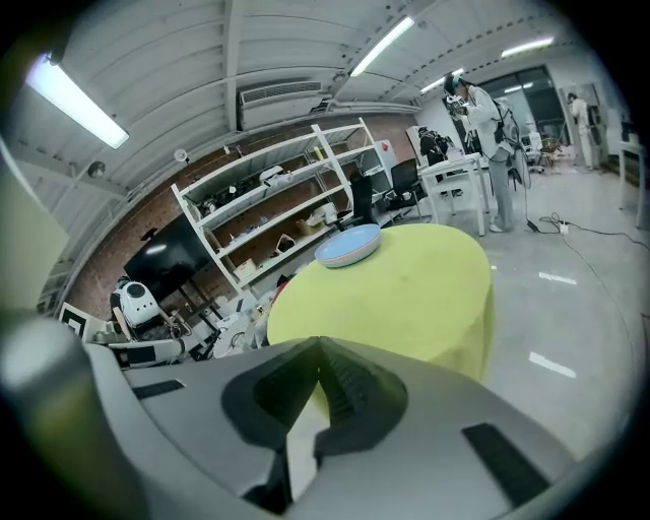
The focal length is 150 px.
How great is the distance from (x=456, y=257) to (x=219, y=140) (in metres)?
2.861

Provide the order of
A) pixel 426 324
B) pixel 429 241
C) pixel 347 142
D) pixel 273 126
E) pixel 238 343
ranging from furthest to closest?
pixel 347 142 → pixel 273 126 → pixel 238 343 → pixel 429 241 → pixel 426 324

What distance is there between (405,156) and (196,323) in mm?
5906

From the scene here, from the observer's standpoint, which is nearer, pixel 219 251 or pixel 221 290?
pixel 219 251

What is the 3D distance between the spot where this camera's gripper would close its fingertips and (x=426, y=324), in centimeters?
18.2

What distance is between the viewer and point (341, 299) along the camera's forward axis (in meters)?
0.347

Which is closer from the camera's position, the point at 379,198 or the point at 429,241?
the point at 429,241

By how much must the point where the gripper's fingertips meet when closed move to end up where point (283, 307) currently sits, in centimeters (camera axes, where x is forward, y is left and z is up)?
(34.4, 10.7, -8.4)

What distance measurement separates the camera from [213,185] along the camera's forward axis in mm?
1579

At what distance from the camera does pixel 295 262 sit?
2550 millimetres

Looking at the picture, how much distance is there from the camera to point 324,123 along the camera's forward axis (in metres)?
2.417

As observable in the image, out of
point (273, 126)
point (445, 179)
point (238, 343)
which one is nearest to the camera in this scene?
point (238, 343)

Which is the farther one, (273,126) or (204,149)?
(273,126)

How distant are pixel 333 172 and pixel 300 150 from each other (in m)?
0.735

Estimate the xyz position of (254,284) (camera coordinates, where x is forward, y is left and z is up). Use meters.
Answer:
(2.310, 1.063, -0.359)

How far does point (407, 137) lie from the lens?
3394 mm

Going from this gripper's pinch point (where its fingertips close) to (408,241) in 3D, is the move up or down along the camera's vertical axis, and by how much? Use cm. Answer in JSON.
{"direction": "up", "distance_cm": 11.6}

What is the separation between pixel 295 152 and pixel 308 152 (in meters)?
0.311

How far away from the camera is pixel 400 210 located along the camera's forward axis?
261.6cm

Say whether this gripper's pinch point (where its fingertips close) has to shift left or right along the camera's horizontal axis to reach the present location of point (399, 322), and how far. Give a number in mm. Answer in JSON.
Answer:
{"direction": "right", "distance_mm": 130}

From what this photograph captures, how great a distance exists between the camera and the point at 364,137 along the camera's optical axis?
2769mm

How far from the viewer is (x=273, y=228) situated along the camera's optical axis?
2.317 m

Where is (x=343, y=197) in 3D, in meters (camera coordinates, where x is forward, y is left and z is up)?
(2.675, -0.411, 1.191)

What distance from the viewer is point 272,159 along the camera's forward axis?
194.4cm

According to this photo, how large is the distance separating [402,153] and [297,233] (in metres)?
3.664

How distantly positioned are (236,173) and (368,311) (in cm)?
222.0

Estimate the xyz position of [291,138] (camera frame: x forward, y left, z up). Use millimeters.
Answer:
(2226, 512, 2161)
